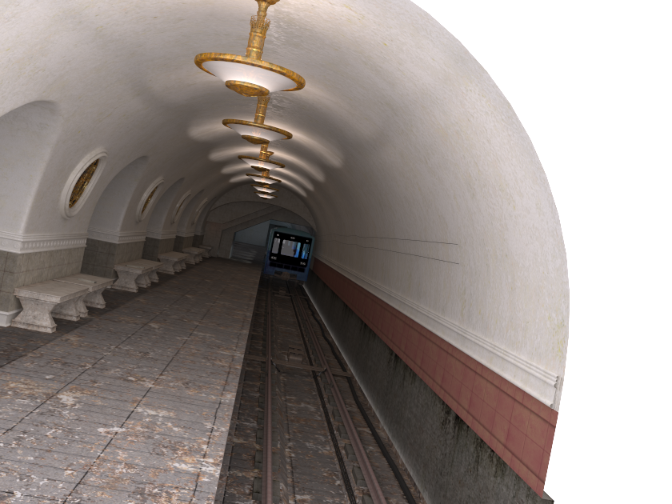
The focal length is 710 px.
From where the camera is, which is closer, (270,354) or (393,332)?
(393,332)

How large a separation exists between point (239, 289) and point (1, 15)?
15634 millimetres

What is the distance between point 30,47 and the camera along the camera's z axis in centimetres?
631

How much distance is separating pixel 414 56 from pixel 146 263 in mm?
12409

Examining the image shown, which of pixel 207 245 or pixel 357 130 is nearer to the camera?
pixel 357 130

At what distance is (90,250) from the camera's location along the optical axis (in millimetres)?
15185

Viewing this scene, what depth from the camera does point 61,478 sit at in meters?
4.81

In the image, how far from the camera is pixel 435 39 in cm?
561

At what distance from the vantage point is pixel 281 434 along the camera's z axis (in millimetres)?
10681

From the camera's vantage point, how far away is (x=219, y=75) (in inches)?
245

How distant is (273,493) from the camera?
7.89m

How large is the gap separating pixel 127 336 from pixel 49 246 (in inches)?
71.2

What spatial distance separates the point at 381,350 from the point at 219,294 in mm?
6227

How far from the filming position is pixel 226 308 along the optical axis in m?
15.7

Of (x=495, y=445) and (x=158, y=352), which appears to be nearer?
(x=495, y=445)

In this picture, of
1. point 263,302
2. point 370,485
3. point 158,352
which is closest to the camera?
point 370,485

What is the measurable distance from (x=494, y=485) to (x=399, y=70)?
4.07m

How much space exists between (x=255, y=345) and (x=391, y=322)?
6100 mm

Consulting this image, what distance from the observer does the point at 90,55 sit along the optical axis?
289 inches

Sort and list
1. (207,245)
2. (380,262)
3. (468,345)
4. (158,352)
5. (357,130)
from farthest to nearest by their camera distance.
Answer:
(207,245)
(380,262)
(357,130)
(158,352)
(468,345)

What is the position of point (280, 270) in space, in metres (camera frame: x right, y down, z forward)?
(-2.72, 0.88, 34.73)

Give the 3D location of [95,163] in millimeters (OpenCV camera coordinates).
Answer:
(-3848, -1415, 11295)

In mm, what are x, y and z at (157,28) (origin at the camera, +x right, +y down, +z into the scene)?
(-1864, -2332, 7342)
